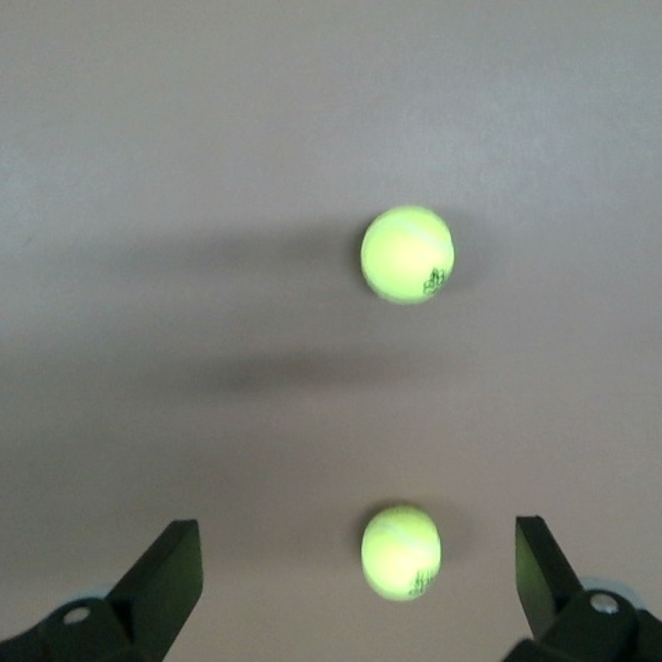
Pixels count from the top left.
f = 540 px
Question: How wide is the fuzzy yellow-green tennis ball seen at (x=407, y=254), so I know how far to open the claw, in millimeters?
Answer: Close to 65 mm.

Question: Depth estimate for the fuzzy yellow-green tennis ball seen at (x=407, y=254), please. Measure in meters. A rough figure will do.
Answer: Looks like 0.37 m.

